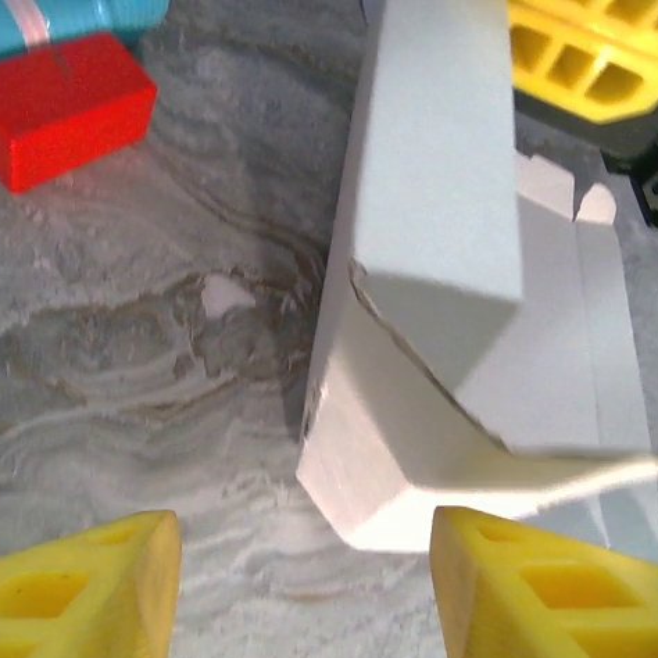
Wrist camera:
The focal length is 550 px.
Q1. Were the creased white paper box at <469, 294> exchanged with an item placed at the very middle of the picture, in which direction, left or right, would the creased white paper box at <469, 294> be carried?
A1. left

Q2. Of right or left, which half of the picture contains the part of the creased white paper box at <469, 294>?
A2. right

